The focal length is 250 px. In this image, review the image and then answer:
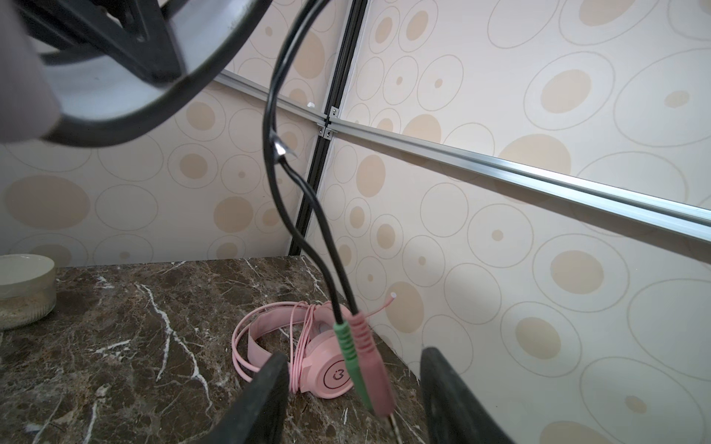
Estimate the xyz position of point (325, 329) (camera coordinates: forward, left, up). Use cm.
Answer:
(47.0, 5.5, -19.4)

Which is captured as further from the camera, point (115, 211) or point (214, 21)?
point (115, 211)

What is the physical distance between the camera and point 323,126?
760mm

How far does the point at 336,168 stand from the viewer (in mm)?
768

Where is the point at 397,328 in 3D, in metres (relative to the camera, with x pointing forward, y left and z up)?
(0.576, -0.097, -0.235)

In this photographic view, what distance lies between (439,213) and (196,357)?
1.629 ft

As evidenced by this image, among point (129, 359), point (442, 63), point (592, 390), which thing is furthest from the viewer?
point (442, 63)

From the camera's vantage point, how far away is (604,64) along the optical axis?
343 mm

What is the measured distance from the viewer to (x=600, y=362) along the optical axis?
33.7 centimetres

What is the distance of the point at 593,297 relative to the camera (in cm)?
34.4

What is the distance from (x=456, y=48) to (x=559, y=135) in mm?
262

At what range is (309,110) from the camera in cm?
71.0

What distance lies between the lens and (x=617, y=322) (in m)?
0.326

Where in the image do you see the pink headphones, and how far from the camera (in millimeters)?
(330,373), 387 millimeters

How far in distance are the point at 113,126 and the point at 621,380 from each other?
0.545 meters

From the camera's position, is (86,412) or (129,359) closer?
(86,412)

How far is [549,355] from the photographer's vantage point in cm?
37.6

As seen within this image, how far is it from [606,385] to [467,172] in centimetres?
34.7

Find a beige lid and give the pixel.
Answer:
[23, 284]

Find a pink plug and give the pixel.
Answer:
[361,361]
